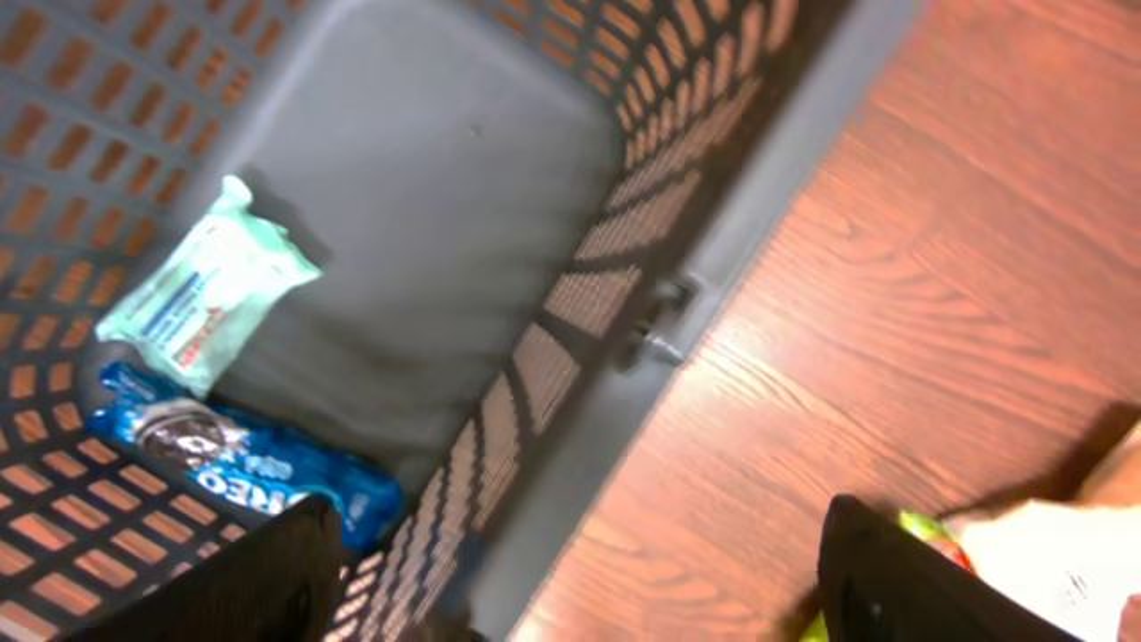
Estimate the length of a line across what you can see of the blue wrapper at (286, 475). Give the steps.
Real size ≈ 17.6 cm
Edges: (110, 403), (392, 519)
Size in the image = √((392 − 110)² + (519 − 403)²) = 305 px
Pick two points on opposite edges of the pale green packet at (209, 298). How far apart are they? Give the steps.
Real size ≈ 11.3 cm
Edges: (151, 366), (274, 224)
Size in the image = √((274 − 151)² + (366 − 224)²) = 188 px
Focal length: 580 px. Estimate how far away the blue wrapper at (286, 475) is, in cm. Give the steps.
Depth = focal length × real size ÷ size in the image = 580 × 17.6 ÷ 305 = 33.5 cm
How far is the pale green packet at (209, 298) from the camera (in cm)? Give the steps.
Depth = focal length × real size ÷ size in the image = 580 × 11.3 ÷ 188 = 34.9 cm
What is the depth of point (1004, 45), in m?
0.44
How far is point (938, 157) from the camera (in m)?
0.43
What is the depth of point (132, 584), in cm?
28.5
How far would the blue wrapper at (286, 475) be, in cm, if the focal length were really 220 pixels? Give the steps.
Depth = focal length × real size ÷ size in the image = 220 × 17.6 ÷ 305 = 12.7 cm
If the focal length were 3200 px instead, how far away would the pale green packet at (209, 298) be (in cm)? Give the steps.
Depth = focal length × real size ÷ size in the image = 3200 × 11.3 ÷ 188 = 192.3 cm
